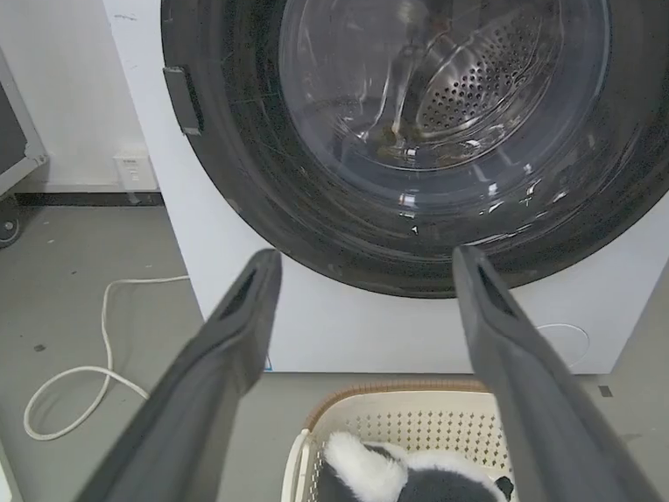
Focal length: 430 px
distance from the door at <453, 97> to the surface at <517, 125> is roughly 7.7 cm
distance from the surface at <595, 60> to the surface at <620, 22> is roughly 4.1 cm
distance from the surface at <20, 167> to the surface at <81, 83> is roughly 25.5 cm
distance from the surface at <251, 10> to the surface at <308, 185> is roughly 17.1 cm
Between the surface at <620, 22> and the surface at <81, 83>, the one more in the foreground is the surface at <620, 22>.
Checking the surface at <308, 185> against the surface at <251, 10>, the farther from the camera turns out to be the surface at <308, 185>.
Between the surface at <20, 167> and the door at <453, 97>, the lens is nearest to the door at <453, 97>.
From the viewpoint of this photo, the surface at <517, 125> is 43.8 cm away.
